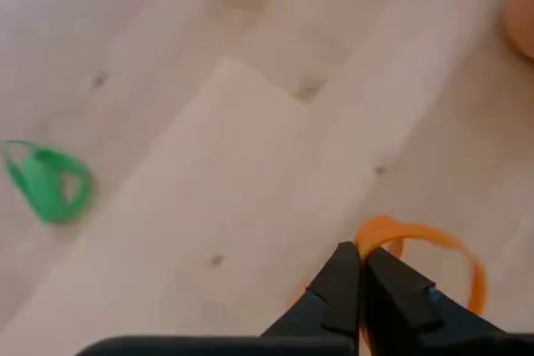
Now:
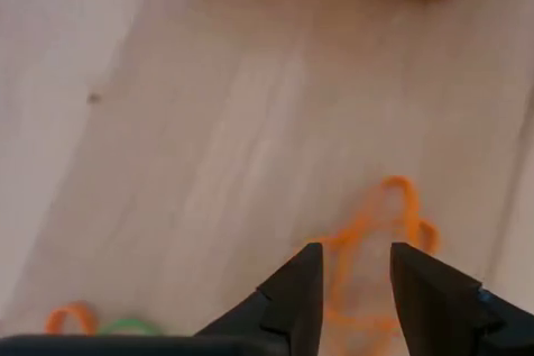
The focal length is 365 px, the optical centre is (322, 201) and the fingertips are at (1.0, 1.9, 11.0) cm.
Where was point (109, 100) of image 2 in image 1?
[390, 174]
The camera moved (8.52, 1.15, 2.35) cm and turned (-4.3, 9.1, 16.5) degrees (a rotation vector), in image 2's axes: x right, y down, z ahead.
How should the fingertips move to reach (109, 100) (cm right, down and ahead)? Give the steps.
In image 1: (390, 174)
Lens distortion: small
Corrected for the turn = (390, 174) rotated by (4.3, -9.1, -16.5) degrees = (318, 137)
Shift in x = 318 - 109 = 209 px
Pixels from centre = 318 - 322 = -4 px
Depth = (focal length * move right - pixels from centre * move ahead) / shift = (365 * 8.52 - (-4) * 2.35) / 209 = (3109.8 - (-9.4)) / 209 = 3119.2 / 209 = 14.9 cm
Right of the camera = (x - centre x) * depth / focal length = (109 - 322) * 14.9 / 365 = -8.7 cm
Down from the camera = (y - centre y) * depth / focal length = (100 - 201) * 14.9 / 365 = -4.1 cm
Offset = (right, down, depth) - fingertips = (-8.7, -4.1, 14.9) - (1.0, 1.9, 11.0) = (-9.7, -6.0, 3.9) cm
Is that point where the fingertips would close? no
